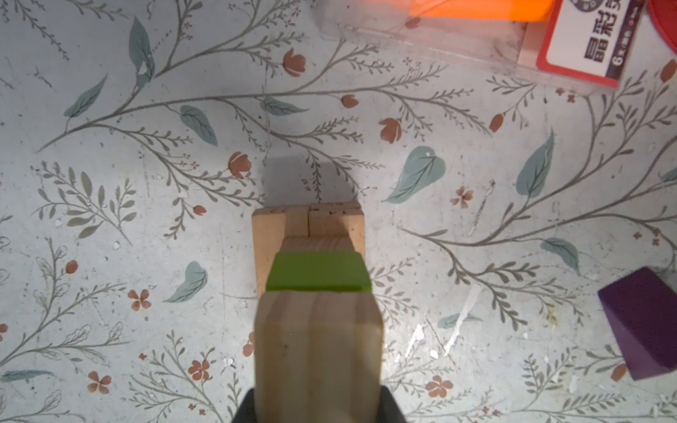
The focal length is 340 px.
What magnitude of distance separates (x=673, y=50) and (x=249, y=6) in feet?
0.666

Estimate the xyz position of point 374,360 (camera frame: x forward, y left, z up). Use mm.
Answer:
(79, -8, -31)

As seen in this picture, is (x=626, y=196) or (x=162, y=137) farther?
(x=626, y=196)

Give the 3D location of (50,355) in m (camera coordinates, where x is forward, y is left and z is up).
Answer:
(0.183, 0.161, -0.075)

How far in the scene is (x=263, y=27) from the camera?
0.531 ft

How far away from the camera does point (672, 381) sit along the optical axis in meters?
0.211

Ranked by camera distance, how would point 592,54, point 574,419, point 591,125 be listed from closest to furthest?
point 592,54
point 591,125
point 574,419

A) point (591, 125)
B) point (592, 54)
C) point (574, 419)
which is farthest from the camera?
point (574, 419)

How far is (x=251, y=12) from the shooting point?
160mm

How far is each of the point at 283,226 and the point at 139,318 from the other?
4.08 inches

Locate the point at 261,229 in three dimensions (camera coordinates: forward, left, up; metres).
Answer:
(0.150, 0.034, -0.007)

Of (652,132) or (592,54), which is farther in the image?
(652,132)

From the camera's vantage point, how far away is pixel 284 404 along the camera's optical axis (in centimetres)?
7.9

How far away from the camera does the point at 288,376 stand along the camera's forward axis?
0.078m

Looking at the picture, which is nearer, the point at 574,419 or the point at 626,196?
the point at 626,196

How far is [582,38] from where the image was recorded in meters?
0.156

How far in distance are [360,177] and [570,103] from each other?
10.8 cm

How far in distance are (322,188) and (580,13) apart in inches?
5.19

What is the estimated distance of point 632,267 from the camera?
0.646 ft

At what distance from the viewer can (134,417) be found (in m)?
0.193

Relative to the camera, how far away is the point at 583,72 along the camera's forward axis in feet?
0.521

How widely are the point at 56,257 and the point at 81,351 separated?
5.2 centimetres

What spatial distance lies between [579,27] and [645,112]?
6.3 cm
